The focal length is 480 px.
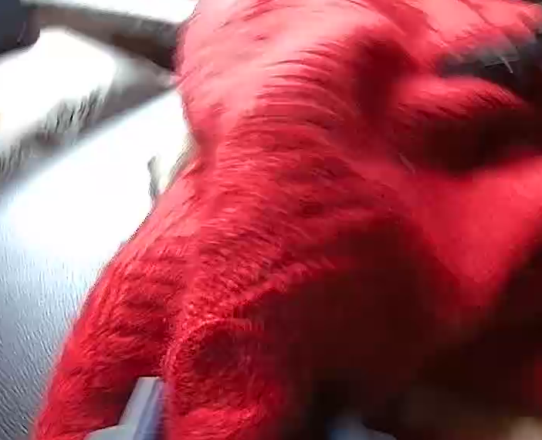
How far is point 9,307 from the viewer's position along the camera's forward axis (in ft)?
0.66

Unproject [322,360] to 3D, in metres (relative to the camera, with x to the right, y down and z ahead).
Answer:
(0.012, 0.031, 0.101)

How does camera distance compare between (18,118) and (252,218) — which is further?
(18,118)

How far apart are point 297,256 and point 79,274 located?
15.6cm

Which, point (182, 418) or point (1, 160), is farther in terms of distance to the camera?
point (1, 160)

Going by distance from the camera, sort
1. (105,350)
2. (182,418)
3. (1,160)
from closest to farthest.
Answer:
(182,418) < (105,350) < (1,160)

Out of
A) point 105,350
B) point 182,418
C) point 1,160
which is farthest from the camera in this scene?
point 1,160

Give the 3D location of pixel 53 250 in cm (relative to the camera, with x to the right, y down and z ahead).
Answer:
(-11.3, 1.5, 22.9)

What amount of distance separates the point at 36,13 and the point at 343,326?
0.77 metres

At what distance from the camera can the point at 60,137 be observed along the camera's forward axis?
1.681ft

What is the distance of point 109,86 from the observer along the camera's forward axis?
1.835ft

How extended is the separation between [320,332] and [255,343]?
0.053 feet

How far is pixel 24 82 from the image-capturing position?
1.742ft

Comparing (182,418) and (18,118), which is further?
(18,118)

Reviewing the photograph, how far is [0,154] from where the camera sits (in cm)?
46.1

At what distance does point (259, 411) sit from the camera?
90mm

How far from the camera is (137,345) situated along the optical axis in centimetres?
11.2

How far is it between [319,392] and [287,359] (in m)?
0.01

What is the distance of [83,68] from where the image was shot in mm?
570

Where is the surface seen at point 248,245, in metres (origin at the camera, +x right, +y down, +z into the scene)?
(-0.005, 0.005, 0.099)

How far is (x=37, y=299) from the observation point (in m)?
0.21

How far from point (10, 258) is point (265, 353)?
18.9 cm
